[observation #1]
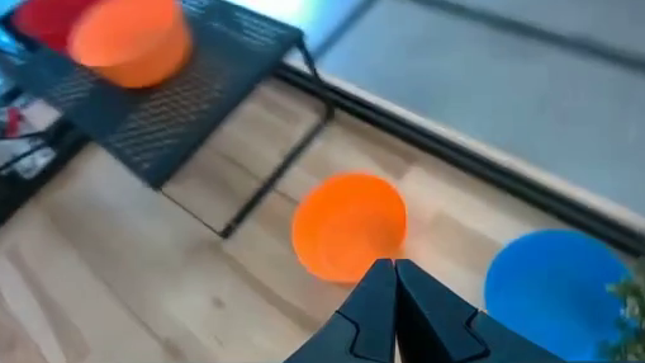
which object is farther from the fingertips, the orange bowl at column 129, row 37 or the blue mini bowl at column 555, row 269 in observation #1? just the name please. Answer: orange bowl
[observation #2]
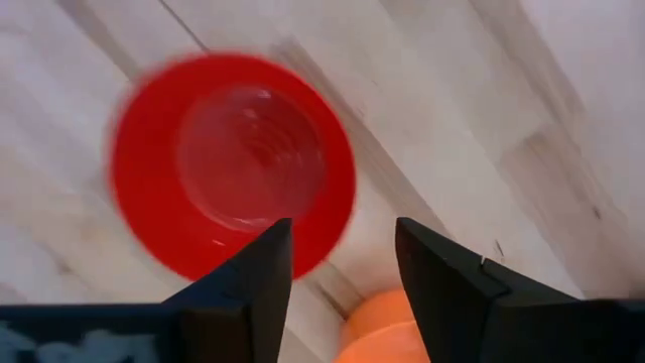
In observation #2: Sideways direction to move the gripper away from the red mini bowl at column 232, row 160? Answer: right
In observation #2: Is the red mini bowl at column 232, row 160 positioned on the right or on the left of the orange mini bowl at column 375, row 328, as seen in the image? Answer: left
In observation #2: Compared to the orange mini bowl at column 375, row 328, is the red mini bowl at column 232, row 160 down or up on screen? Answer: up
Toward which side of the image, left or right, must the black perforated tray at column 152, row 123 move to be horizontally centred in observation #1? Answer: right
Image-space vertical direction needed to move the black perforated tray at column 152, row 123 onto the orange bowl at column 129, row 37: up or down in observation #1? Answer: up
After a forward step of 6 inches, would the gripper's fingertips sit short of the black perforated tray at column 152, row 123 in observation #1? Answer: Yep
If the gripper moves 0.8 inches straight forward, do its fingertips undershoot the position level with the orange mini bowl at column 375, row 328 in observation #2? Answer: Yep
